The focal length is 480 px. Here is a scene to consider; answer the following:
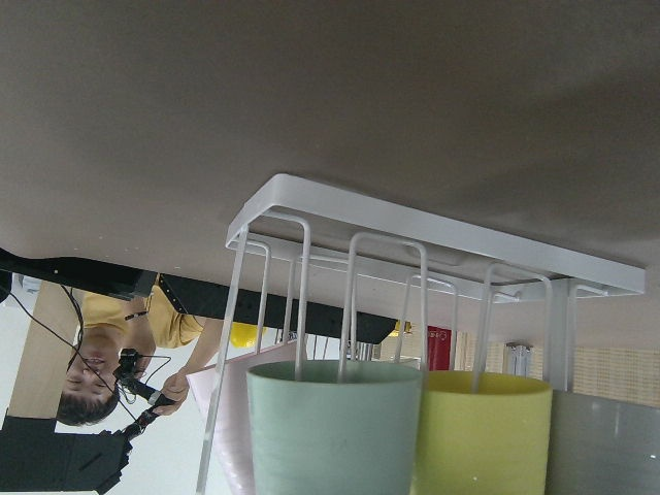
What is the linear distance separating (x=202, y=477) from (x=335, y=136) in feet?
0.58

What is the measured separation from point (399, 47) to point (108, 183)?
0.20m

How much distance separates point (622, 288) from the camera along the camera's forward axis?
29.0cm

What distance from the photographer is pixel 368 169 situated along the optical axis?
0.625 ft

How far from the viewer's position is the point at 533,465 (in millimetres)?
207

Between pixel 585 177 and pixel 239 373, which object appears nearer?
pixel 585 177

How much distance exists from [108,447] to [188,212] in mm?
1031

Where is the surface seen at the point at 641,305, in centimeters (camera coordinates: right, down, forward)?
(25.5, 4.5, 39.2)

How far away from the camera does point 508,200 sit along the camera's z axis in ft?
0.66

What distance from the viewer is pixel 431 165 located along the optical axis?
179 millimetres

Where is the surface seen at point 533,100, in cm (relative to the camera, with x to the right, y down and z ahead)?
(5.5, -4.0, 12.9)

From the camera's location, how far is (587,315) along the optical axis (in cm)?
48.2

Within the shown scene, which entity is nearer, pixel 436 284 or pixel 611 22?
pixel 611 22

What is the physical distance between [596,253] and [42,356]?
1134 mm

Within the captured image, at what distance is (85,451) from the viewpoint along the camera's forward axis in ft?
3.54

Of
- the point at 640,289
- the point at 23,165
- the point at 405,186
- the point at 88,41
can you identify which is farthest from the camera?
the point at 640,289

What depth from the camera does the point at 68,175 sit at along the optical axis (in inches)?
10.02

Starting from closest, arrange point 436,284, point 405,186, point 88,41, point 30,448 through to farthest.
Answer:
point 88,41, point 405,186, point 436,284, point 30,448

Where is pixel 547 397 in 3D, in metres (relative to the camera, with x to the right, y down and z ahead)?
(0.096, 0.065, 0.213)

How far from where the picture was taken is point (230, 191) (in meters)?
0.24

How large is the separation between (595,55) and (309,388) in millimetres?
133

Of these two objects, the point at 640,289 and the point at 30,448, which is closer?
the point at 640,289
